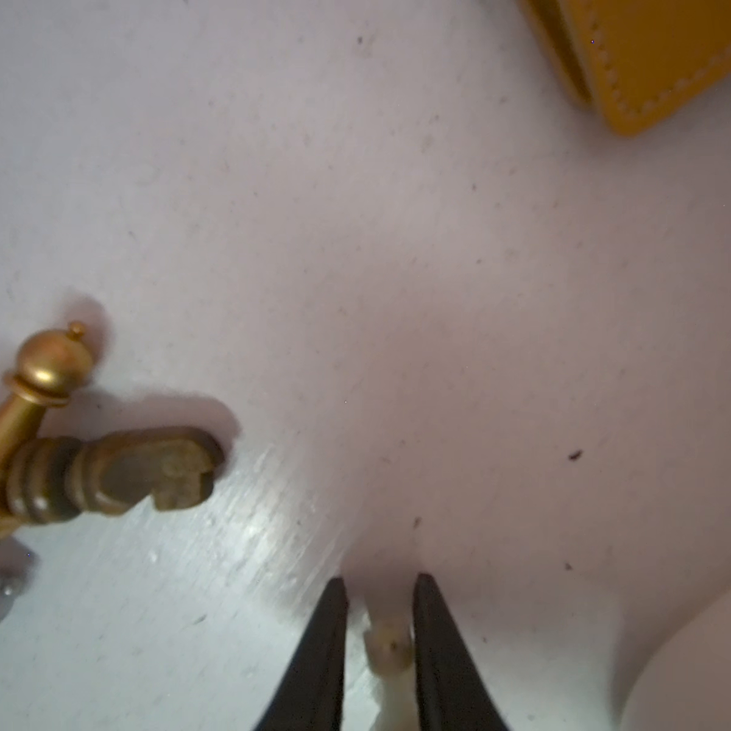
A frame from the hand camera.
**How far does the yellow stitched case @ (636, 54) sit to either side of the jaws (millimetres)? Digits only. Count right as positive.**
+43

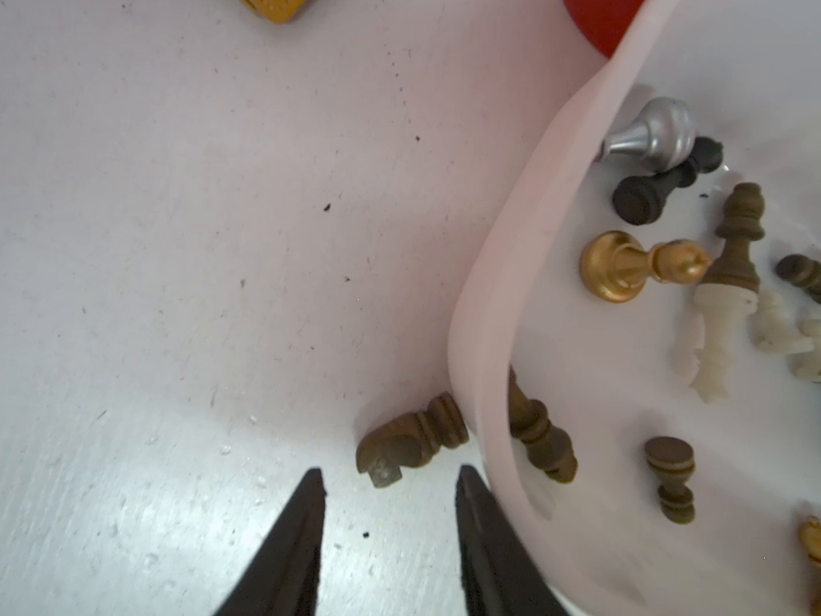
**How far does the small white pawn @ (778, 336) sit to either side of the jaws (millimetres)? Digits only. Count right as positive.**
+157

